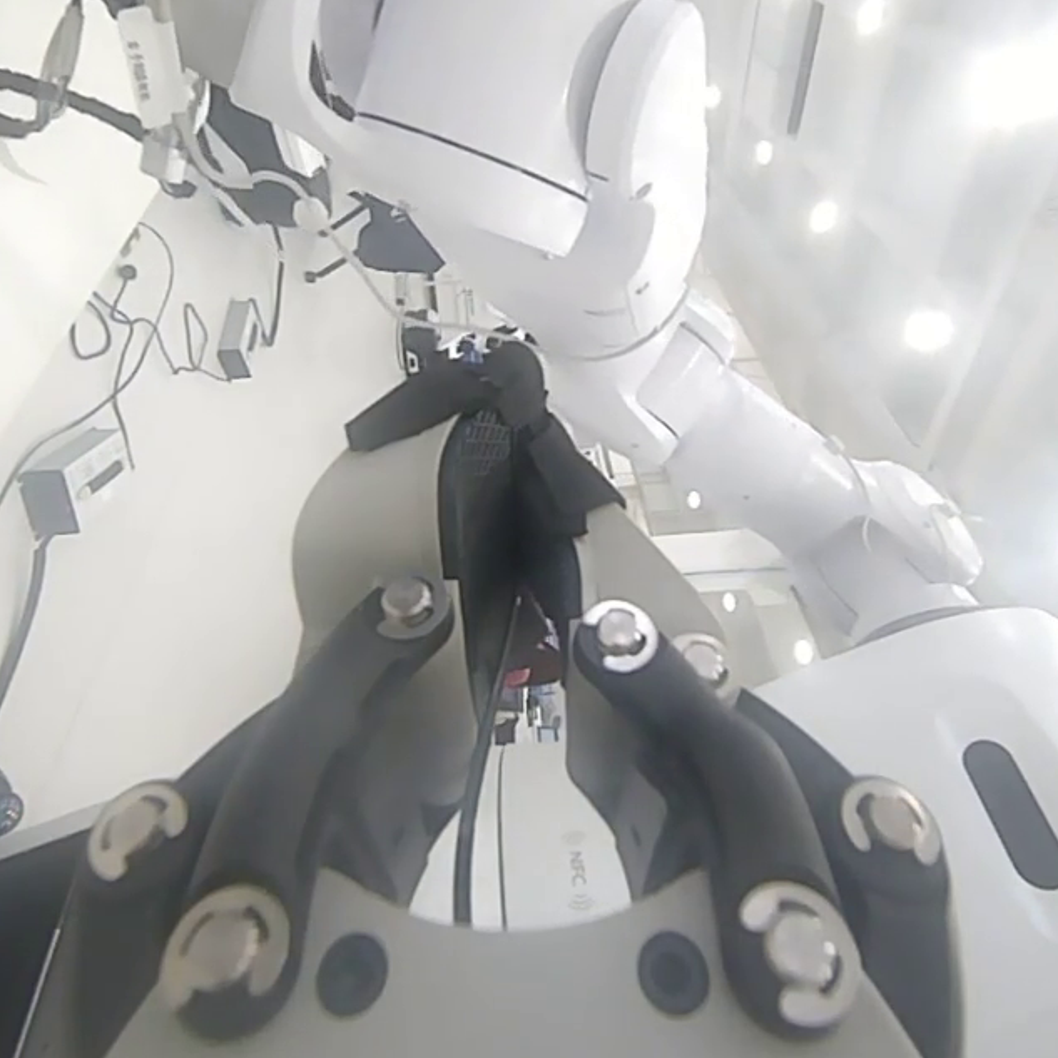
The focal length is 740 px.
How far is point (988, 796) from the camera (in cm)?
38.4
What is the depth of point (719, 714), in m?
0.083
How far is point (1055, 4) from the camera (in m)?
3.691
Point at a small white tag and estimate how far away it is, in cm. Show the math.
Position in the image: (152, 52)
Opposite edges: (141, 6), (167, 122)
Apparent span = √((167 - 141)² + (122 - 6)²) = 119 px
Real span ≈ 2.6 cm
Depth = focal length · real span / apparent span = 740 · 2.6 / 119 = 16.2 cm
